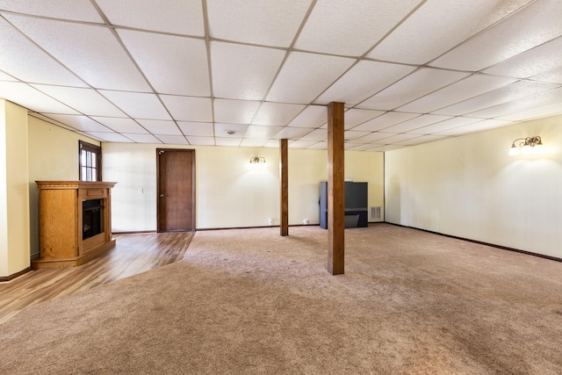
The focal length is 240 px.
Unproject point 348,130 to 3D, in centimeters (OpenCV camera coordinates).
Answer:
(141, -120, 495)

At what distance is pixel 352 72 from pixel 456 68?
103cm

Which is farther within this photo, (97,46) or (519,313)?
(519,313)

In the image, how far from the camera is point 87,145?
5.57 meters

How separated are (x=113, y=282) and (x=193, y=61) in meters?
2.98

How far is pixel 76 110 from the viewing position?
3.63 meters

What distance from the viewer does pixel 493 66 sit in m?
2.35

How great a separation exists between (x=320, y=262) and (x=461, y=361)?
2.31 meters

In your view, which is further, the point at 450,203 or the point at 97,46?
the point at 450,203

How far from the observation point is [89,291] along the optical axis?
288cm

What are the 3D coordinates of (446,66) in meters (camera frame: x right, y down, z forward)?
(1.65, -1.21, 2.35)

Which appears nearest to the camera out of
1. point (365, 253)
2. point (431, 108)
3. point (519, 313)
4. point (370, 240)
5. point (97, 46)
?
point (97, 46)

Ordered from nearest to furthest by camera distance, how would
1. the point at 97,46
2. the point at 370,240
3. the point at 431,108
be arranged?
the point at 97,46 < the point at 431,108 < the point at 370,240

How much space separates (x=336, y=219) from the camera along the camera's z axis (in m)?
3.34

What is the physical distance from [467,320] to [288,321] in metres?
1.69

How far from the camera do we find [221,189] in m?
6.88

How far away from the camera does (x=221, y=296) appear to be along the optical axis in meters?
2.72

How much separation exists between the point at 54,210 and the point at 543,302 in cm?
668

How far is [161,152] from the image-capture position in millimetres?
6484

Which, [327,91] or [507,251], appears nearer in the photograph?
[327,91]

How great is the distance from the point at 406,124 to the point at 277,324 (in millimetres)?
4176

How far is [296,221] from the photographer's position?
24.2ft

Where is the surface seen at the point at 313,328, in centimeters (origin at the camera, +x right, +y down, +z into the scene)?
(29, 126, 211)
